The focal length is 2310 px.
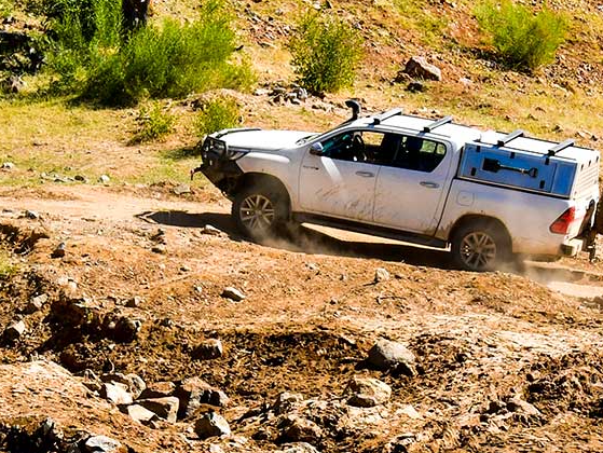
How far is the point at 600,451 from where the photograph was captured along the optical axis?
56.6 ft

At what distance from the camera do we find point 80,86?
4062 cm

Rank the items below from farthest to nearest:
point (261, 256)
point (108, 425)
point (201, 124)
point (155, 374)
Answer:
point (201, 124)
point (261, 256)
point (155, 374)
point (108, 425)

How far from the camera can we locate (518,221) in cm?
2560

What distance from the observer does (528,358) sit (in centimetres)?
2031

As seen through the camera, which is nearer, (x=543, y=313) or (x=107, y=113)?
(x=543, y=313)

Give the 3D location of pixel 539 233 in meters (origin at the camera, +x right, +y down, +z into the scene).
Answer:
(2.63, 0.08, 25.47)

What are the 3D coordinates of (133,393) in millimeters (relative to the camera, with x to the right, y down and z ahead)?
(-1415, 1402, 19377)

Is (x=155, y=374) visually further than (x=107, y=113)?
No

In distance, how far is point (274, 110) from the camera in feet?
129

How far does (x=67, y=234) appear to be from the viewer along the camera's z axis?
2532 cm

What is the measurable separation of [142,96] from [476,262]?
1436 centimetres

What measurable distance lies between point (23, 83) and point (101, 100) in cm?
180

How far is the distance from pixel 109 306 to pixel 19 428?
550 centimetres

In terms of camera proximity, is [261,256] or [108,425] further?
[261,256]

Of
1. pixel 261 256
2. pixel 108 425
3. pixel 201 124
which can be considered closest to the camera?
pixel 108 425

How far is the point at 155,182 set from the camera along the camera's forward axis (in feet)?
106

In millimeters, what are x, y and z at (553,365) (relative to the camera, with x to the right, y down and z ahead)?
(2183, 1199, 19976)

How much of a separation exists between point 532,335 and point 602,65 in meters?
33.4

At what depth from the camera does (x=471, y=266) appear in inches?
1039

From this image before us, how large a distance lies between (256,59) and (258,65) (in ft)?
2.07

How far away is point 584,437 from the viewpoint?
1776 cm

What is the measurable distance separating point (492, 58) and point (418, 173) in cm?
2557
